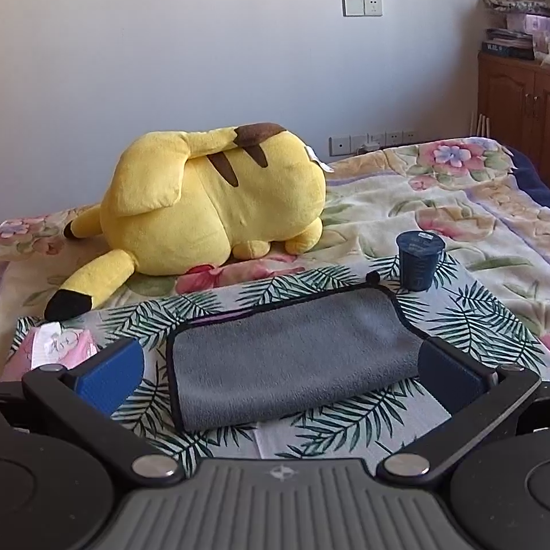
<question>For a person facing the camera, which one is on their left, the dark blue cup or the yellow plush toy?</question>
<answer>the dark blue cup</answer>
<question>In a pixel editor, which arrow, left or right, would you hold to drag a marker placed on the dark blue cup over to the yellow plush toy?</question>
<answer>left</answer>
